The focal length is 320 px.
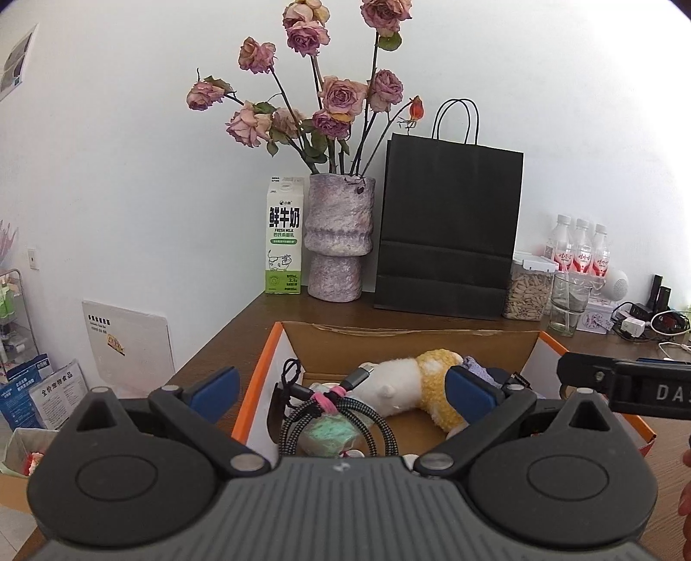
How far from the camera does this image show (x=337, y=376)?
361 millimetres

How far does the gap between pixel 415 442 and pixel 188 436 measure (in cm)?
25.4

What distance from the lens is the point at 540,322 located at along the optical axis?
22.83 inches

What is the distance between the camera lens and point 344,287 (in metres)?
0.621

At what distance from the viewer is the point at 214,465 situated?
5.8cm

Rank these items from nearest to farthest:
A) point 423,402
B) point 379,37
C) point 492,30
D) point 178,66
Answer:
point 423,402 → point 379,37 → point 492,30 → point 178,66

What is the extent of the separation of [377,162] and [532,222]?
37.4cm

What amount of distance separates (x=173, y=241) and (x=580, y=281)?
962mm

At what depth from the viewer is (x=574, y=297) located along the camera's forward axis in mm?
505

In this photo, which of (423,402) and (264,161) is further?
(264,161)

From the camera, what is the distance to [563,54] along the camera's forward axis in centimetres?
48.6

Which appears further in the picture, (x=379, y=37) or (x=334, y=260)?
(x=334, y=260)

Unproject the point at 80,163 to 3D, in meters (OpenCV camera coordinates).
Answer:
(-0.861, -0.411, 0.731)

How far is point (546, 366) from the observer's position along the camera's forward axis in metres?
0.332

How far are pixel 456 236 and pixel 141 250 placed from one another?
810mm

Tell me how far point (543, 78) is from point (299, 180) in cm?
62.3

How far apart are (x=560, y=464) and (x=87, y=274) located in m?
1.211

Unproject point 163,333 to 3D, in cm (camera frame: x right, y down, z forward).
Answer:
(-53.3, 13.2, 84.3)

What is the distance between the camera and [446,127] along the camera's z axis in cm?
59.3

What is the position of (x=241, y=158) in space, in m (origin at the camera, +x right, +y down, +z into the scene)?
(-0.234, -0.302, 0.677)

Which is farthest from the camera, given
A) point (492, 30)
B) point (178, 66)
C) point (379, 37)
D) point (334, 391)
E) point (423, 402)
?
point (178, 66)

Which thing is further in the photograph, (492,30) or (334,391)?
(492,30)

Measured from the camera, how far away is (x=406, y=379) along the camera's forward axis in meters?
0.295
